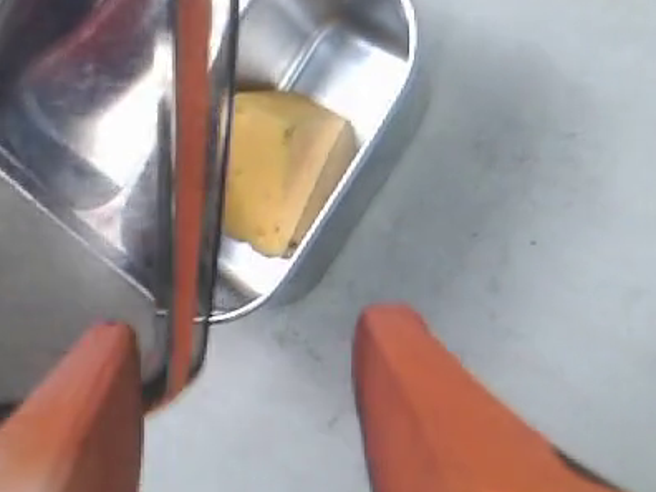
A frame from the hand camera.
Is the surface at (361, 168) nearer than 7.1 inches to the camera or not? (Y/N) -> N
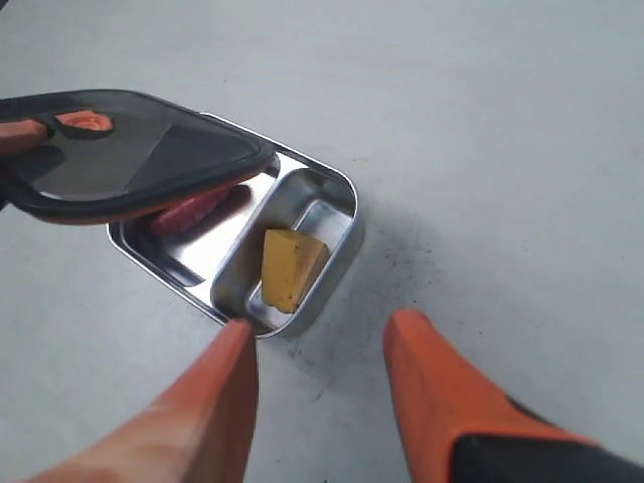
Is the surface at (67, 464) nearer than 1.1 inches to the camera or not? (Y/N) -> N
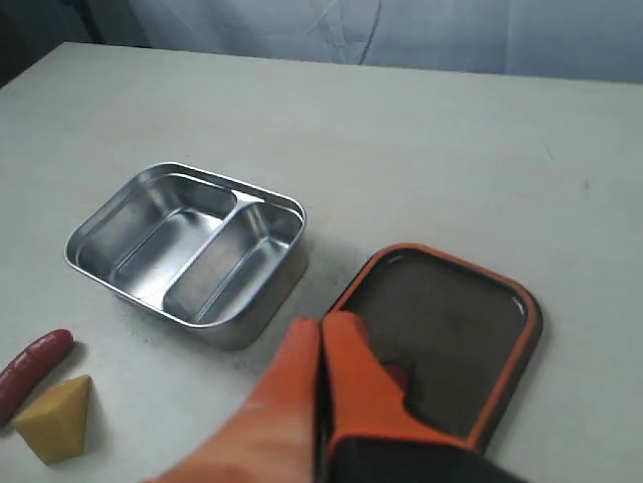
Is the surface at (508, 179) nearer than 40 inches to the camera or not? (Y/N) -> Y
